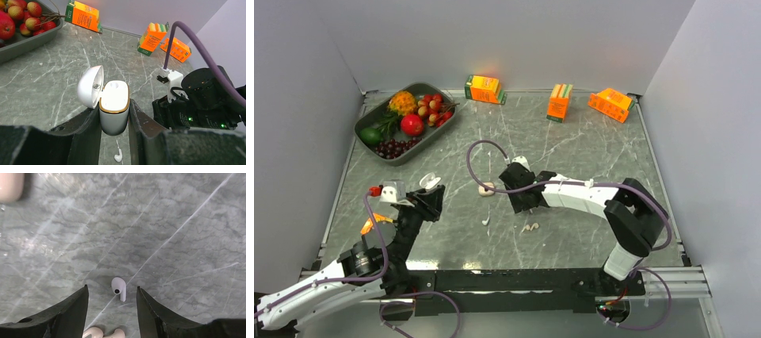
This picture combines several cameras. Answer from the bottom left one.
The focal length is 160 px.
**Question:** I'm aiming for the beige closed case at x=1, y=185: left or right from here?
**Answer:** Left

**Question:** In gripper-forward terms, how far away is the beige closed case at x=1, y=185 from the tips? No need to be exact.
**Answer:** 5 centimeters

